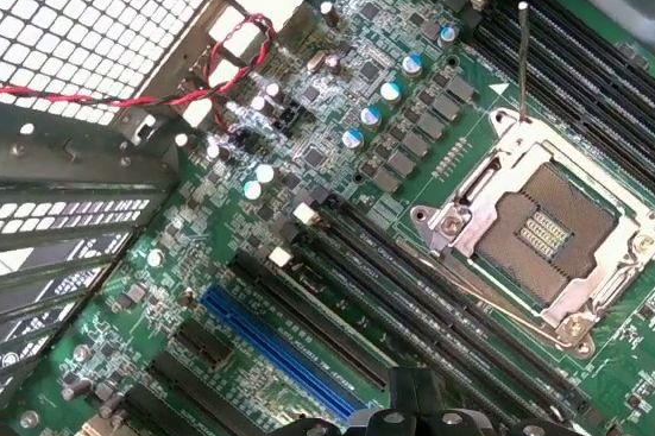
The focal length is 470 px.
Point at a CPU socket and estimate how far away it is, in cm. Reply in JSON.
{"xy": [540, 214], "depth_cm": 20.8}
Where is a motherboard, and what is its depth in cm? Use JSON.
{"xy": [553, 258], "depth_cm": 20.7}
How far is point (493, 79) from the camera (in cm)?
20.8
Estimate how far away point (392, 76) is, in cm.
21.1
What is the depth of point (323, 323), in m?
0.21
